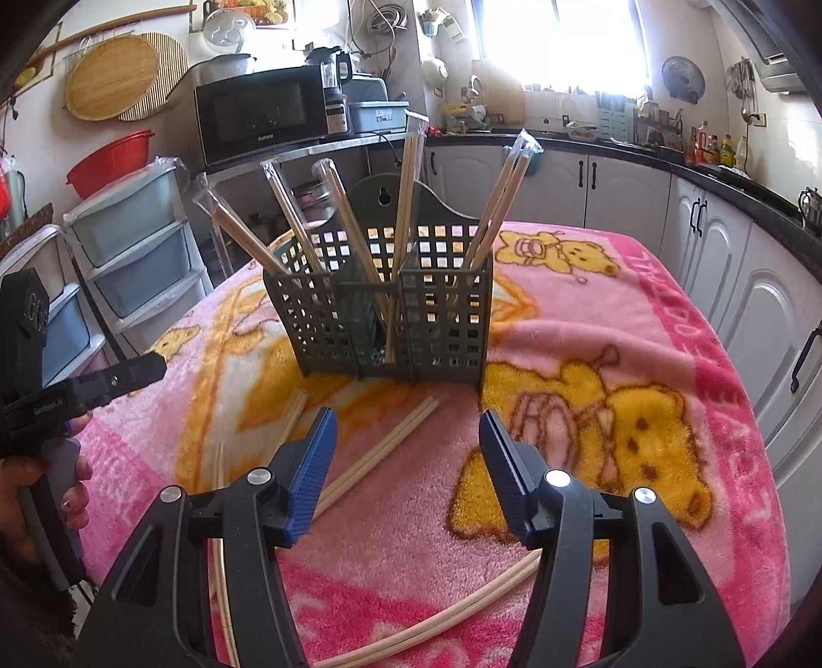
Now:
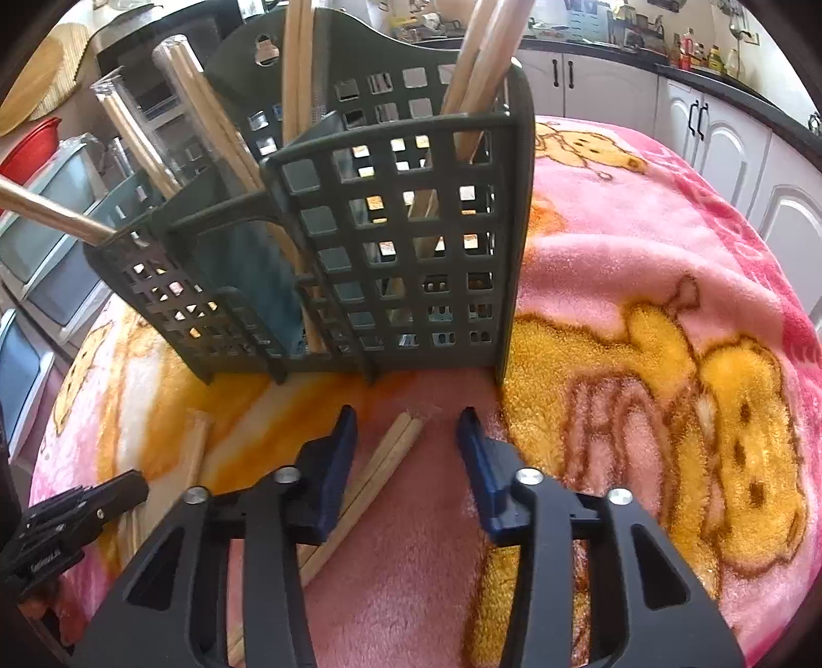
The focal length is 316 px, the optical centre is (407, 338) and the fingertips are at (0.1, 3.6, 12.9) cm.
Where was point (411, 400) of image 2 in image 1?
[434, 391]
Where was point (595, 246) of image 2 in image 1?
[550, 328]
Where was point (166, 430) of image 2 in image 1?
[267, 400]
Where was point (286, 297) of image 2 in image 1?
[370, 329]
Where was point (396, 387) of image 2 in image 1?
[426, 387]
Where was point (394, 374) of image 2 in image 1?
[426, 381]
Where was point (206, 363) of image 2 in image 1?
[309, 363]
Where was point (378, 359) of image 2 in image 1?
[419, 371]
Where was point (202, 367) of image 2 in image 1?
[305, 365]
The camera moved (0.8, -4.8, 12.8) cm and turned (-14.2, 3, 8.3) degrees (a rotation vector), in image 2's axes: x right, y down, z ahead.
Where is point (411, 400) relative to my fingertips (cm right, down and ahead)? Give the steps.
In image 1: (434, 391)
Lens distortion: small
Without the rotation = (434, 391) rotated by (14.2, -3, -8.3) degrees = (419, 309)
Shift in y = 309 − 400 = -91 px
Pixels from centre = 309 − 338 = -29 px
Depth = (focal length × move down − pixels from centre × move ahead) ÷ shift = (316 × (-4.8) − (-29) × 12.8) ÷ (-91) = (-1516.8 − (-371.2)) ÷ (-91) = -1145.6 ÷ (-91) = 12.6 cm
Right of the camera = (x − centre x) × depth ÷ focal length = (411 − 407) × 12.6 ÷ 316 = 0.2 cm
Down from the camera = (y − centre y) × depth ÷ focal length = (400 − 338) × 12.6 ÷ 316 = 2.5 cm
From the fingertips = (right, down, depth) − fingertips = (0.2, 2.5, 12.6) − (0.1, 3.6, 12.9) = (0.1, -1.1, -0.3) cm
Would the fingertips close on that exact spot? maybe
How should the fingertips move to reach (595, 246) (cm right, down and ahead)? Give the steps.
In image 1: (550, 328)
Lens distortion: too large to triangulate
Estimated depth ≈ 16.1 cm
Right of the camera ≈ 11.3 cm
Down from the camera ≈ -5.5 cm
From the fingertips = (right, down, depth) − fingertips = (11.3, -5.5, 16.1) − (0.1, 3.6, 12.9) = (11.2, -9.1, 3.2) cm
Would the fingertips close on that exact spot? no
